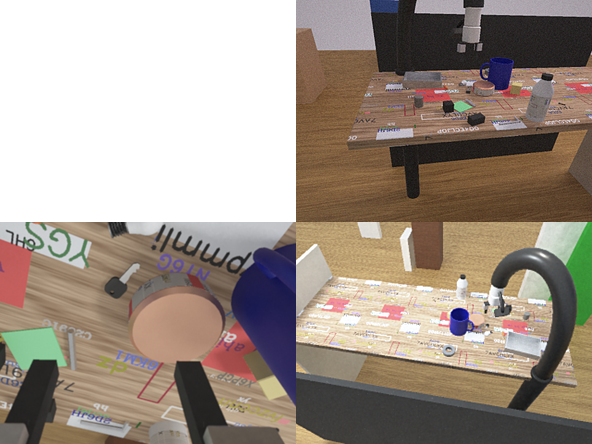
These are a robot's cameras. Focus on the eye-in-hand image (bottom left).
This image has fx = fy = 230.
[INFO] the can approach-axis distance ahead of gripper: 3.4 inches.
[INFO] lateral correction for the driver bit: Left: 2.0 inches.
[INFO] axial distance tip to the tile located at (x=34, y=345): 4.9 inches.
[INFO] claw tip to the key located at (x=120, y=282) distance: 4.6 inches.
